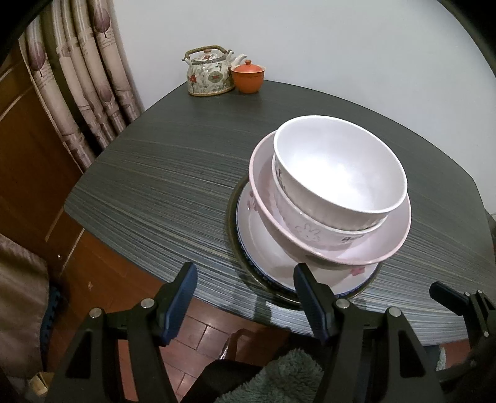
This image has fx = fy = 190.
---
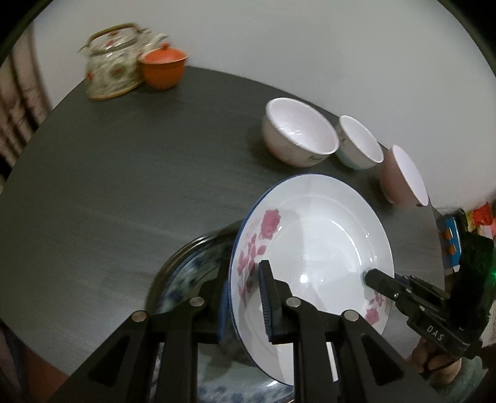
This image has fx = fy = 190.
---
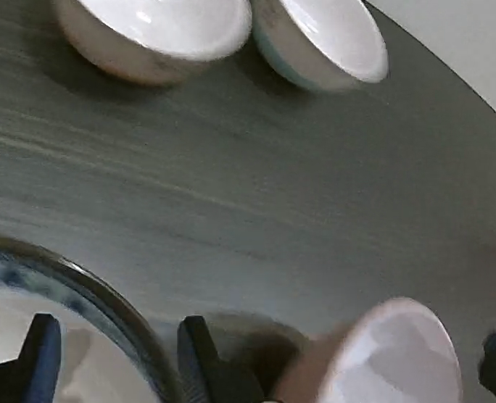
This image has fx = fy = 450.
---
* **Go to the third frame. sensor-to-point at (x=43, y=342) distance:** 9.4 centimetres.
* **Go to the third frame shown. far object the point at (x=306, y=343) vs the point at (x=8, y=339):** The point at (x=306, y=343).
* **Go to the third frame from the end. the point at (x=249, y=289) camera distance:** 19.4 centimetres.
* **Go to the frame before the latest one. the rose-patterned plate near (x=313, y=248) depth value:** 14.8 centimetres.
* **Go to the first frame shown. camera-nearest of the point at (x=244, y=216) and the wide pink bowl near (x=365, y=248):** The wide pink bowl near (x=365, y=248).
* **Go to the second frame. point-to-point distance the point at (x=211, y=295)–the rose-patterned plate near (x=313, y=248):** 9.7 centimetres.
